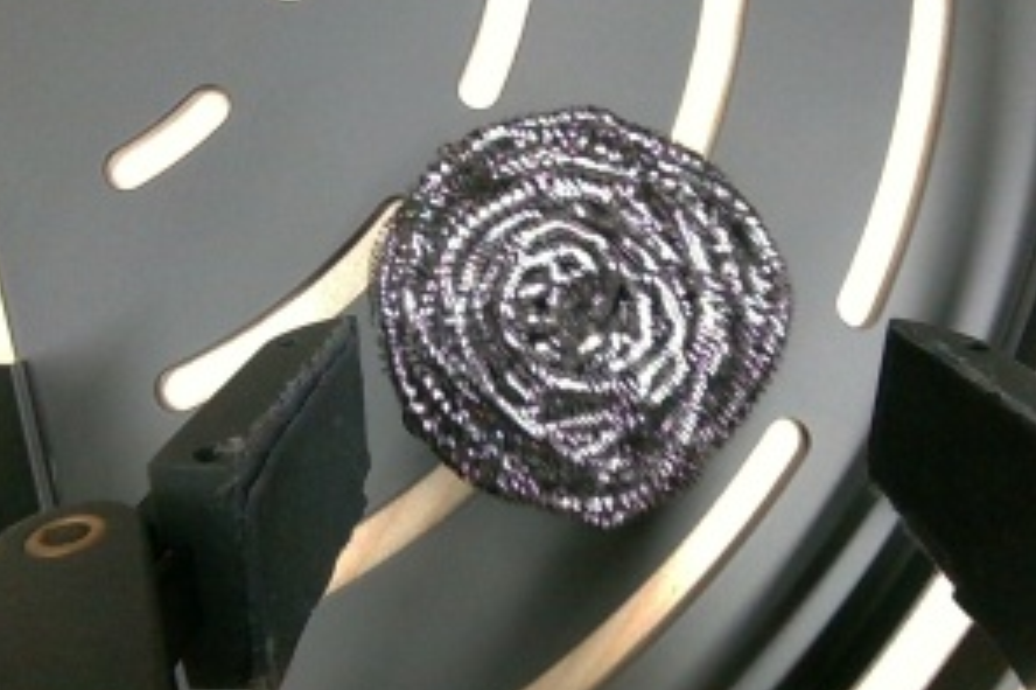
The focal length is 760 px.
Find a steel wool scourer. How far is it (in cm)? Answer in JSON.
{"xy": [582, 309], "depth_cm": 9.9}
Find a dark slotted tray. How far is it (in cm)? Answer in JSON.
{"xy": [127, 40], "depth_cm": 14.1}
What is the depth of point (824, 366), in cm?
14.1
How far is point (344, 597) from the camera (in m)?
0.135
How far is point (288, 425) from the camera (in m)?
0.076
